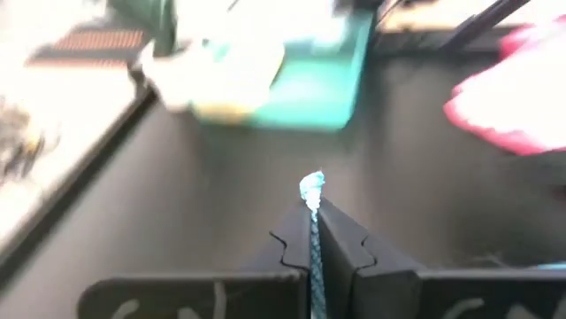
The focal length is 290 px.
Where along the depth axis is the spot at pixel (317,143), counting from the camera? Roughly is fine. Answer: Around 38 cm.
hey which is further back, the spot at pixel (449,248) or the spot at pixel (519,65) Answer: The spot at pixel (519,65).
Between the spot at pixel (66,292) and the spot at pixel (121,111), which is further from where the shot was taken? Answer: The spot at pixel (121,111).
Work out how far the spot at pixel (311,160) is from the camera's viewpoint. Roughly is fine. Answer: Around 36 cm.
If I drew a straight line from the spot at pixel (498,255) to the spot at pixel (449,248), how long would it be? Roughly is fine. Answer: Around 4 cm.
